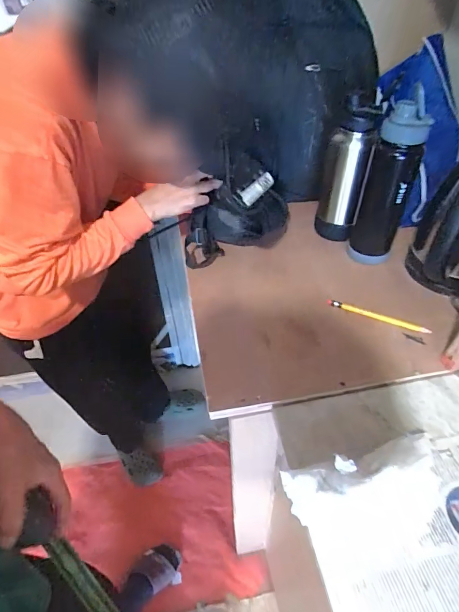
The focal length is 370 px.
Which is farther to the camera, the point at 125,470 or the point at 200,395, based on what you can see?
the point at 200,395

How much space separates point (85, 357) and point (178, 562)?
74.4 centimetres

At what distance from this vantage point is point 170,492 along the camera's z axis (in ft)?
4.16

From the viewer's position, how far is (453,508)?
0.40 m

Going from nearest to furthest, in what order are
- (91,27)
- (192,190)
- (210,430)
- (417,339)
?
1. (91,27)
2. (417,339)
3. (192,190)
4. (210,430)

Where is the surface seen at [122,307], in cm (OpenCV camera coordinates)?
(-40.8, 0.7, 139.9)

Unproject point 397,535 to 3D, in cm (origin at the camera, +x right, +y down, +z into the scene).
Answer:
(17.6, 24.0, 38.5)

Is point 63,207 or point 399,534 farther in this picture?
point 63,207

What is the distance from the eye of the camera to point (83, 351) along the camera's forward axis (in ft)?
4.53

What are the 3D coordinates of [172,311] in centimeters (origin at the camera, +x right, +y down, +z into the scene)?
(-21.2, 2.0, 137.9)

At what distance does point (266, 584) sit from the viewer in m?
1.07

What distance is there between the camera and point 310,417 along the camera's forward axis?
0.50 m

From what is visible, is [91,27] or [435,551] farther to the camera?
[91,27]

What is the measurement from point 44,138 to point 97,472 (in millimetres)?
1203

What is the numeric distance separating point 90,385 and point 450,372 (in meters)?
1.19

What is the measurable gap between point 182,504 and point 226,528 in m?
0.17

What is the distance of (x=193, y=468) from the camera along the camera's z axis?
1321 millimetres

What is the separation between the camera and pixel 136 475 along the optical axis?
1.29 meters

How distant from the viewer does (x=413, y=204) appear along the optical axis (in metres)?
0.71

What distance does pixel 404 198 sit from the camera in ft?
2.00

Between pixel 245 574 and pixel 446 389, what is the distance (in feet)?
3.00

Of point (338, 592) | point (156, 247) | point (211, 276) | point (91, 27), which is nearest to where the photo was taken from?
point (338, 592)

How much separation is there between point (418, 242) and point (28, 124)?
24.49 inches
